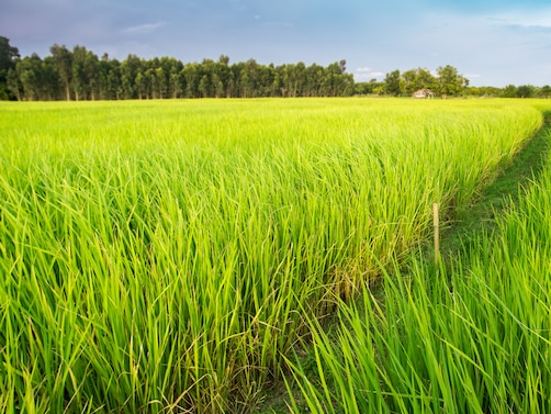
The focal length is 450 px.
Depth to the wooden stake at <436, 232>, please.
437 cm

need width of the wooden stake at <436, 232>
3 cm

